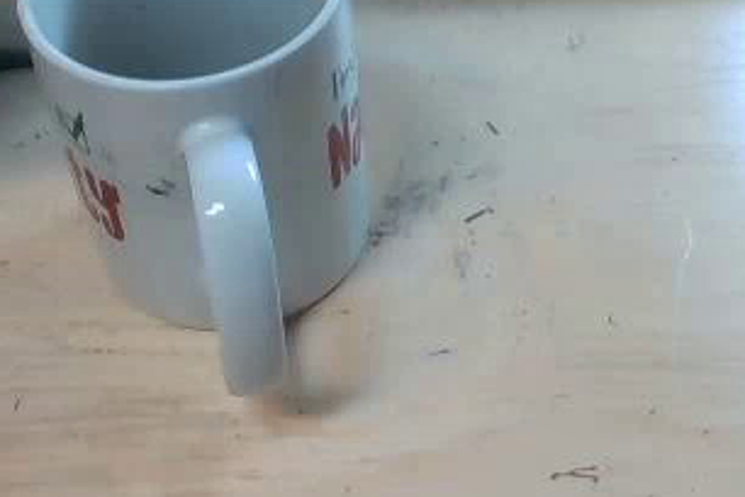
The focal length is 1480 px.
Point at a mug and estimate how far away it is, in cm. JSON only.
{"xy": [188, 98], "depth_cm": 35.8}
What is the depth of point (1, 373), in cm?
41.8
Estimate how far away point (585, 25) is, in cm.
51.0
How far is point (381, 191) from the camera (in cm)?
46.2
